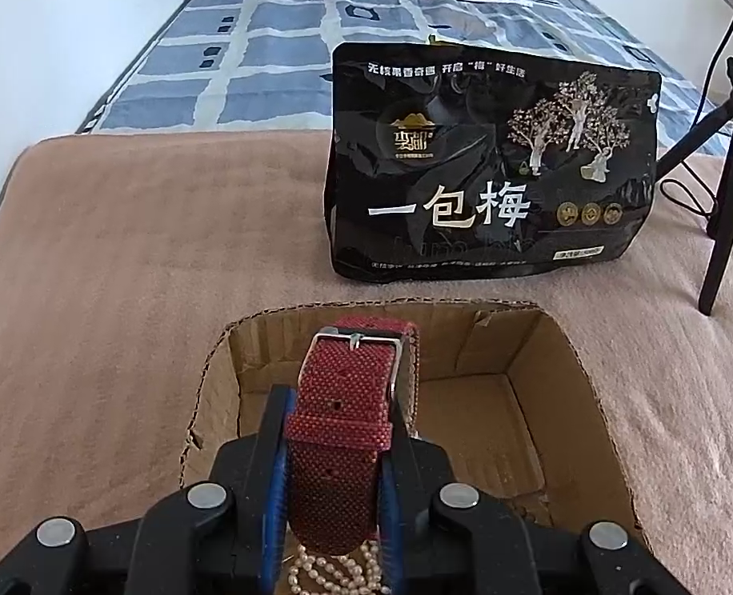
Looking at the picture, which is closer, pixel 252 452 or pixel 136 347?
pixel 252 452

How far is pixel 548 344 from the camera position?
0.240 meters

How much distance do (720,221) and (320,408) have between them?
0.383m

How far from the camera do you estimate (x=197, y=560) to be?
2.52 inches

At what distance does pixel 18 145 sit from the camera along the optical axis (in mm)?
367

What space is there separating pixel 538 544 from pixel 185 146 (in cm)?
43.1

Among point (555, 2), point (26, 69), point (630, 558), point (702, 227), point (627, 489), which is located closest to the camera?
point (630, 558)

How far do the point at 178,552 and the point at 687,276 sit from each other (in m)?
0.440

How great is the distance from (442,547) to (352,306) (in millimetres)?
164

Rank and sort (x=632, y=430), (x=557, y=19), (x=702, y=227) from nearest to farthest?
(x=632, y=430), (x=702, y=227), (x=557, y=19)

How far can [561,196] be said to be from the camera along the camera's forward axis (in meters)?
0.313

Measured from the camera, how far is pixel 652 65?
2.622 ft

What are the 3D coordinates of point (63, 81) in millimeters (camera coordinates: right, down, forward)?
(-334, -239, 435)

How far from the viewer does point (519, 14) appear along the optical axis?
0.860 metres

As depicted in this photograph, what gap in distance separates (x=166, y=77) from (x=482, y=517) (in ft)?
2.136

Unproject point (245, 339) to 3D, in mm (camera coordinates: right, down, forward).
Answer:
(-58, 20, 231)

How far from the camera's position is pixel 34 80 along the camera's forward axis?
1.229 feet

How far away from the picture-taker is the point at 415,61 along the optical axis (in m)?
0.255

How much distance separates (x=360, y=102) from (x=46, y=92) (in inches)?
14.58

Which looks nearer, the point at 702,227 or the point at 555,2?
the point at 702,227

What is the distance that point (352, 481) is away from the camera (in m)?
0.093

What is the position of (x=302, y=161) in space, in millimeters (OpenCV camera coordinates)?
(-54, -117, 410)

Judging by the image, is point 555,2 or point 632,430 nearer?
point 632,430
